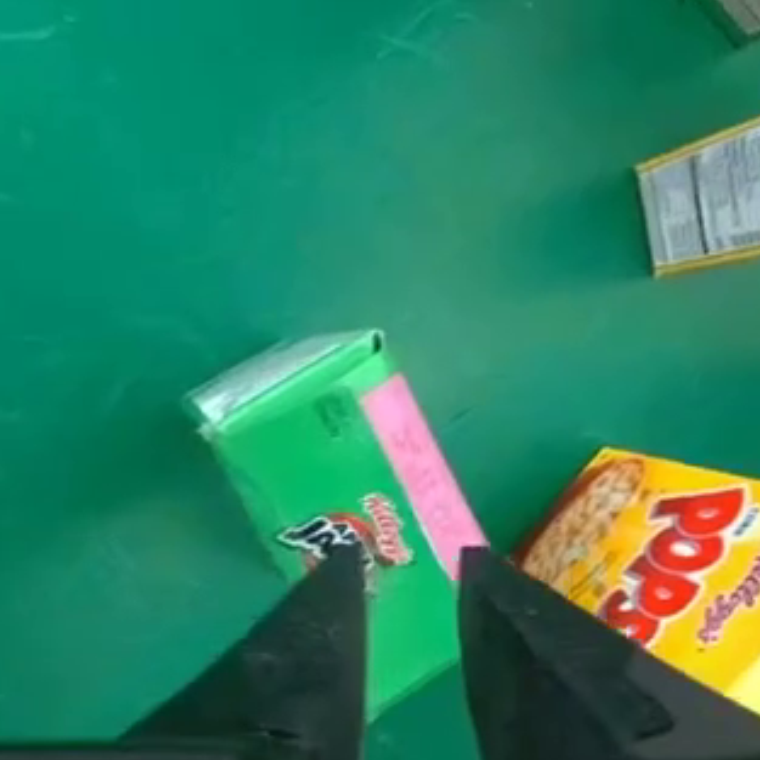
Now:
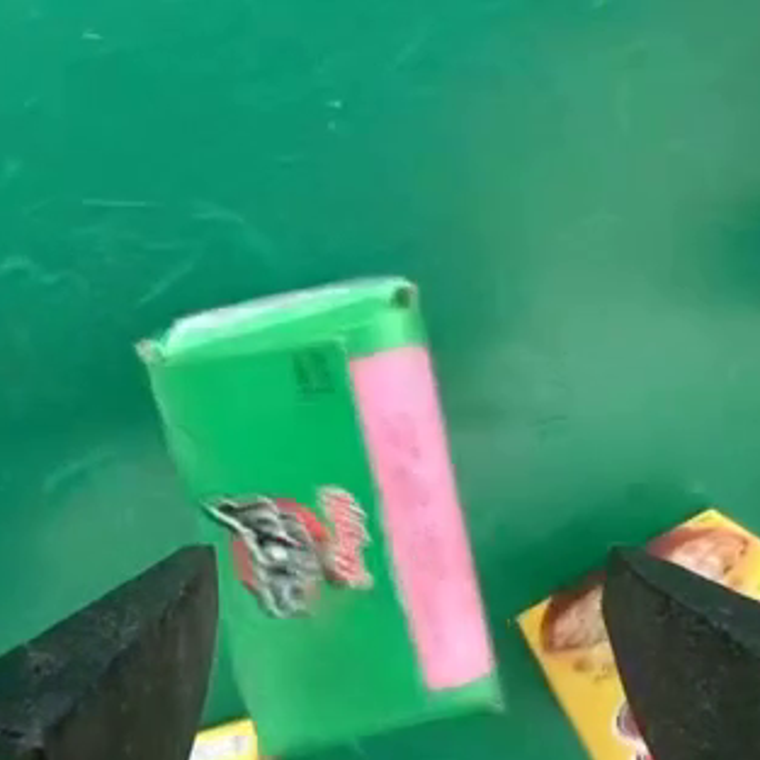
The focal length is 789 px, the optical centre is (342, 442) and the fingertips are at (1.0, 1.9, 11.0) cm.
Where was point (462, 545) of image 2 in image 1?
[466, 508]
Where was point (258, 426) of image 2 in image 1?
[304, 464]
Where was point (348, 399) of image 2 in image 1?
[365, 426]
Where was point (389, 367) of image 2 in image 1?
[386, 395]
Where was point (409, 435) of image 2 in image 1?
[409, 439]
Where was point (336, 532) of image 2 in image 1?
[377, 526]
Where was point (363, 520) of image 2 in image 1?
[394, 511]
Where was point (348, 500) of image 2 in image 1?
[381, 499]
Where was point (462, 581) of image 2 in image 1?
[474, 534]
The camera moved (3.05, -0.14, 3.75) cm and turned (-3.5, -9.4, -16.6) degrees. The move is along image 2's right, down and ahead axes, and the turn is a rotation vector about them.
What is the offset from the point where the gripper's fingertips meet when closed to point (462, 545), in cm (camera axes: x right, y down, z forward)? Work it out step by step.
In image 1: (466, 508)
Lens distortion: small
With the camera's turn undone = (466, 508) rotated by (3.5, 9.4, 16.6) degrees = (582, 515)
Shift in x = 582 - 462 = 120 px
Pixels from centre = 582 - 342 = 240 px
Depth = (focal length * move right - pixels from centre * move ahead) / shift = (789 * 3.05 - 240 * 3.75) / 120 = (2406.45 - 900) / 120 = 1506.45 / 120 = 12.6 cm
Right of the camera = (x - centre x) * depth / focal length = (462 - 342) * 12.6 / 789 = 1.9 cm
Down from the camera = (y - centre y) * depth / focal length = (545 - 442) * 12.6 / 789 = 1.6 cm
From the fingertips = (right, down, depth) - fingertips = (1.9, 1.6, 12.6) - (1.0, 1.9, 11.0) = (0.9, -0.3, 1.6) cm
Is that point where the fingertips would close? no
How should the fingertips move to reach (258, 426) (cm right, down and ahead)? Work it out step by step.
In image 1: (304, 464)
Lens distortion: small
With the camera's turn undone = (304, 464) rotated by (3.5, 9.4, 16.6) degrees = (434, 423)
Shift in x = 434 - 258 = 176 px
Pixels from centre = 434 - 342 = 92 px
Depth = (focal length * move right - pixels from centre * move ahead) / shift = (789 * 3.05 - 92 * 3.75) / 176 = (2406.45 - 345) / 176 = 2061.45 / 176 = 11.7 cm
Right of the camera = (x - centre x) * depth / focal length = (258 - 342) * 11.7 / 789 = -1.2 cm
Down from the camera = (y - centre y) * depth / focal length = (426 - 442) * 11.7 / 789 = -0.2 cm
From the fingertips = (right, down, depth) - fingertips = (-1.2, -0.2, 11.7) - (1.0, 1.9, 11.0) = (-2.2, -2.1, 0.7) cm
Is that point where the fingertips would close? maybe
